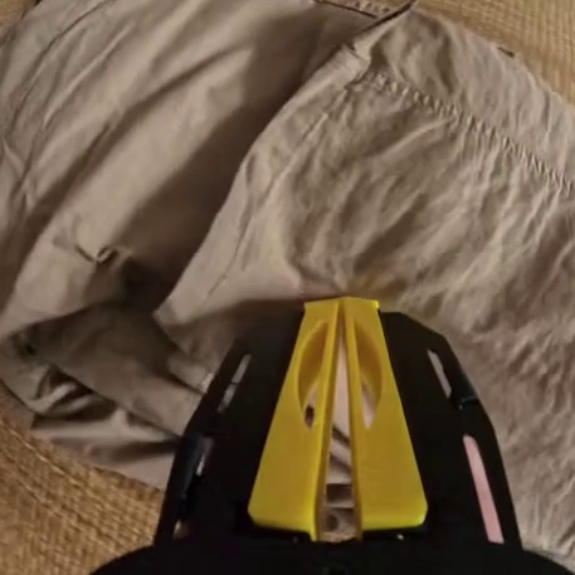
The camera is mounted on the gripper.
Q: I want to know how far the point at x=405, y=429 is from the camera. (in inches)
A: 2.8 inches
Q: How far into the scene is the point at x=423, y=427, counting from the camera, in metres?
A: 0.072 metres
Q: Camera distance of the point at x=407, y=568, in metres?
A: 0.041 metres
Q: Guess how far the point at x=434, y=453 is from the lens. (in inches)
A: 2.6 inches
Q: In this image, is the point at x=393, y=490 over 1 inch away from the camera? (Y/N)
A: Y
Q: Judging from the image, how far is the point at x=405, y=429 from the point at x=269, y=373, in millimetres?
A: 37 millimetres
